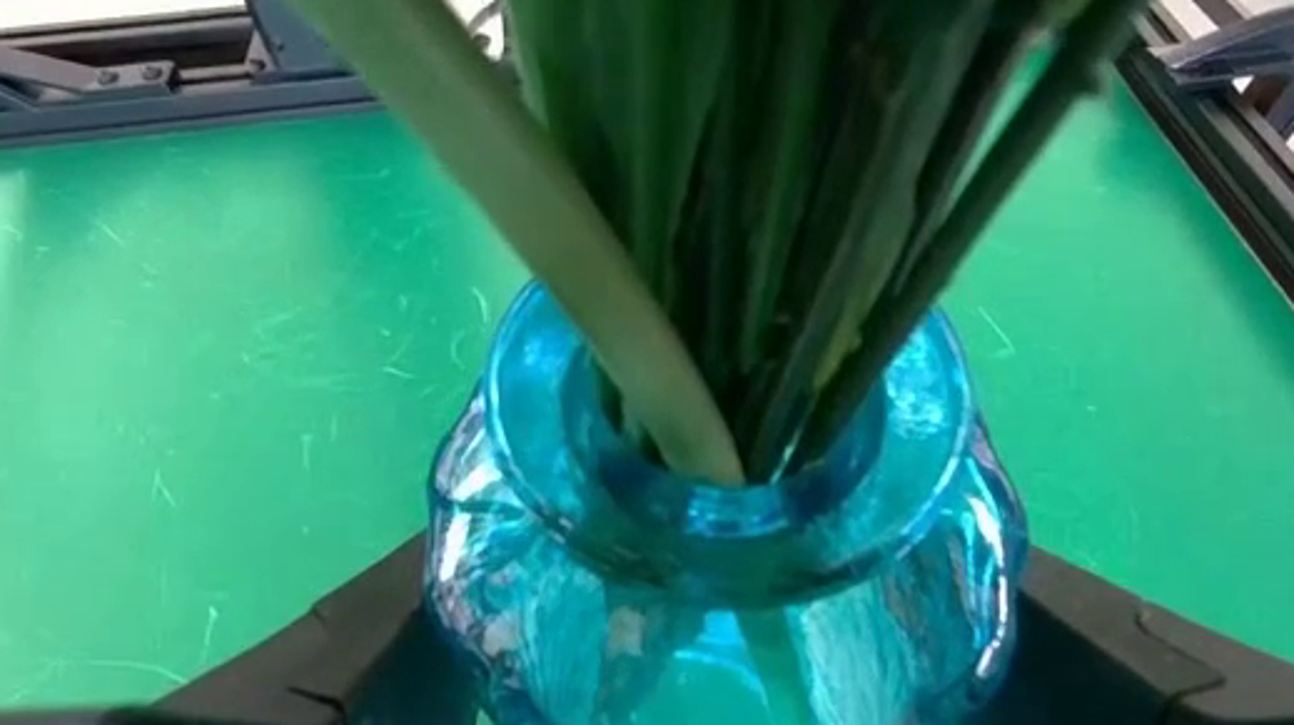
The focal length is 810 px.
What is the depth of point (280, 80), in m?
0.365
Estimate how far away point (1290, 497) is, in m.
0.240
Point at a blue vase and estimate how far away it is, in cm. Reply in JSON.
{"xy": [734, 644], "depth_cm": 6.6}
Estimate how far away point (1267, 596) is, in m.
0.224
